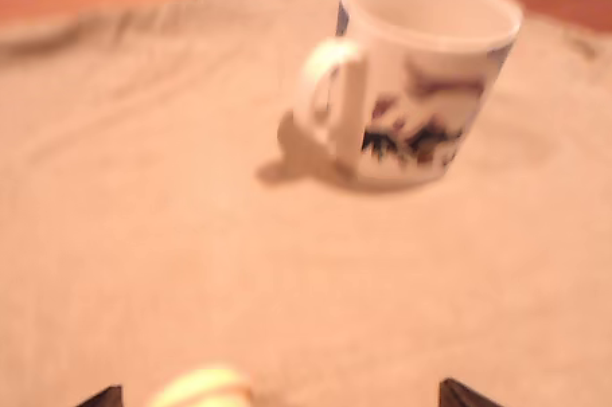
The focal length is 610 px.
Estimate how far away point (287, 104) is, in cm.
35.1
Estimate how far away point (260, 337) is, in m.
0.225
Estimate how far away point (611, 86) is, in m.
0.402
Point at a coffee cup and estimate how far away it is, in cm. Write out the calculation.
Location: (418, 74)
Edges: (334, 39), (480, 111)
Size in pixels = sqrt((480 - 334)^2 + (111 - 39)^2) = 163 px
True size: about 7.6 cm
Distance = focal length * true size / size in pixels = 610 * 7.6 / 163 = 28.4 cm
